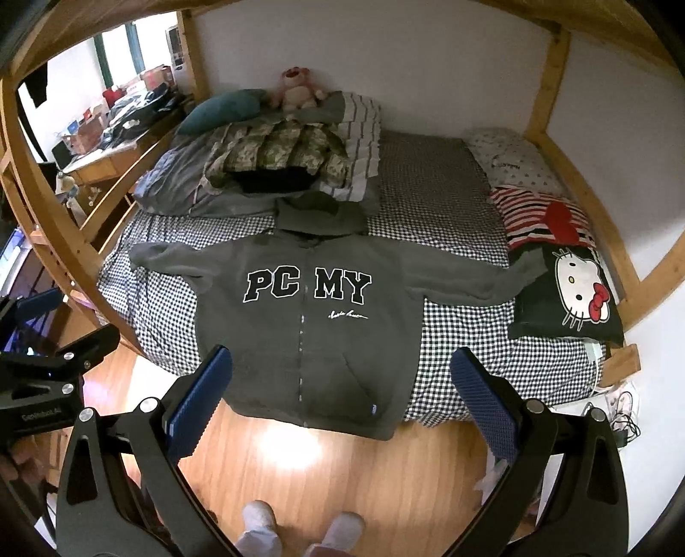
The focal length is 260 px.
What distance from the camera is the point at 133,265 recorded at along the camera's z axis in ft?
2.563

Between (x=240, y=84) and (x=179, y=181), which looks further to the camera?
(x=240, y=84)

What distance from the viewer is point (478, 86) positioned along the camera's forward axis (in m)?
0.983

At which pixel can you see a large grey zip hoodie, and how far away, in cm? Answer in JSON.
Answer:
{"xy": [308, 326], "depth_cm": 67.3}

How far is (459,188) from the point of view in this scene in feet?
3.287

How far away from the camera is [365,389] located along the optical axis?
61.8 cm

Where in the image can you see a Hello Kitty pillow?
(570, 296)

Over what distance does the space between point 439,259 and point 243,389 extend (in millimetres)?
694

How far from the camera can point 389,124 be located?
1305mm

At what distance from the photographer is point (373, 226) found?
2.856ft

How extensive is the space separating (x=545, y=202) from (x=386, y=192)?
0.651 meters

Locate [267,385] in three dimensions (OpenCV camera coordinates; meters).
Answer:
(-0.196, 0.285, 0.642)

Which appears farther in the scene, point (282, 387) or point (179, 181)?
point (179, 181)

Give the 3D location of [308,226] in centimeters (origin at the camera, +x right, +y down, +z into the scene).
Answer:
(-10.4, -16.0, 81.1)

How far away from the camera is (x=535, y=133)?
102.3 cm

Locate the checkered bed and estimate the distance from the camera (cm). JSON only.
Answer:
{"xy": [489, 332], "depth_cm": 63.5}

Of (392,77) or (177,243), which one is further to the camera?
(392,77)

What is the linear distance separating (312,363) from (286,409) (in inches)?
6.24

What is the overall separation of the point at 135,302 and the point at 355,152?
970 millimetres

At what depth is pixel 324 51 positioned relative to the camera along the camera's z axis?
3.200 ft

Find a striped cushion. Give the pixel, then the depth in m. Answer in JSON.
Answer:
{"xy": [540, 214], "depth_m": 0.752}

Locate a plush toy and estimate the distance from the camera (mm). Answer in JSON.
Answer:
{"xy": [296, 90], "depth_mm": 1078}
